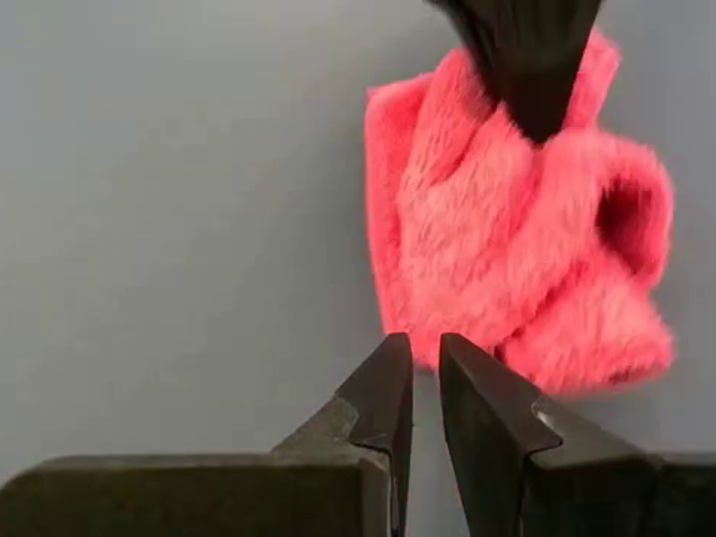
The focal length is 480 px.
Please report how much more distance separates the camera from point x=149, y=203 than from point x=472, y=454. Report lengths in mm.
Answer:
129
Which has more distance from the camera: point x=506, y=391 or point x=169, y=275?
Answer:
point x=169, y=275
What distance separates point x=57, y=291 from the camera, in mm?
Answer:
186
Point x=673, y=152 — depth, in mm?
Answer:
184
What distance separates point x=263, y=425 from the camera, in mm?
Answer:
148
